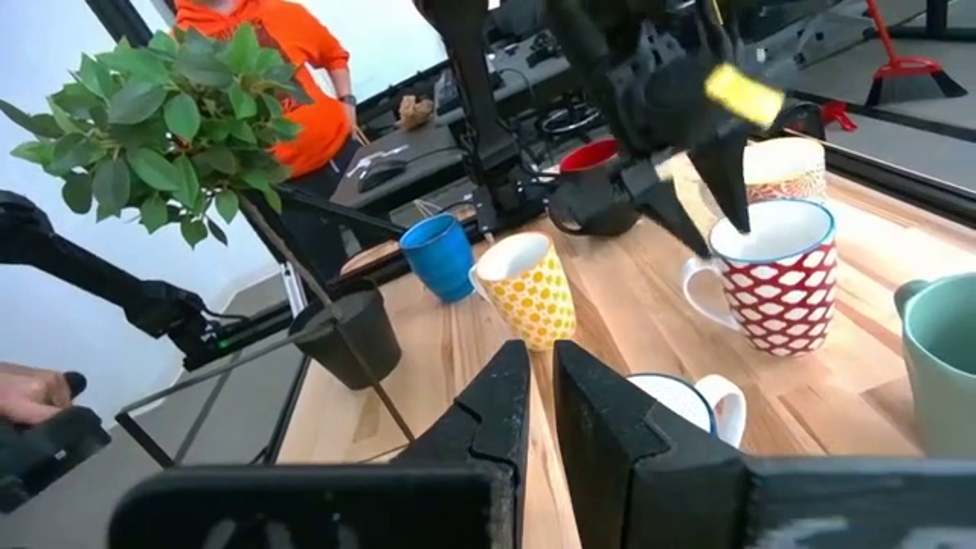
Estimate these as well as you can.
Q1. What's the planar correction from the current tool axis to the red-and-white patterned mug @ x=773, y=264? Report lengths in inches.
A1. Right: 7.1in, then down: 2.3in

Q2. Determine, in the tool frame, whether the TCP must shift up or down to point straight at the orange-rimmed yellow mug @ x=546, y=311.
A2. Down

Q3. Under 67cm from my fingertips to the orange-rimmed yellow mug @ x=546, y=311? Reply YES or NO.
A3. YES

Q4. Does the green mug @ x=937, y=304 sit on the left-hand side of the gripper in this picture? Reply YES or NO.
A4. NO

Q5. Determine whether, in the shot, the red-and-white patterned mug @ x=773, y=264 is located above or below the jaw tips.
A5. Above

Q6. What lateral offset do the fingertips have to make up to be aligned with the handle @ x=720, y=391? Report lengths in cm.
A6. Right: 11.9cm

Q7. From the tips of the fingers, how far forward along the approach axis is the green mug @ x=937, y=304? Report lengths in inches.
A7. 6.6in

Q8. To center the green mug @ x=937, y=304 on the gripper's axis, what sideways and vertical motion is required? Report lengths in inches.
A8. Right: 9.6in, then down: 2.4in

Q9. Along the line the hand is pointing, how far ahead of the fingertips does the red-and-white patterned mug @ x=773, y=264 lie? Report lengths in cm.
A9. 23.0cm

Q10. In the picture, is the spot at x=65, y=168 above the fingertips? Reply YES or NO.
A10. YES

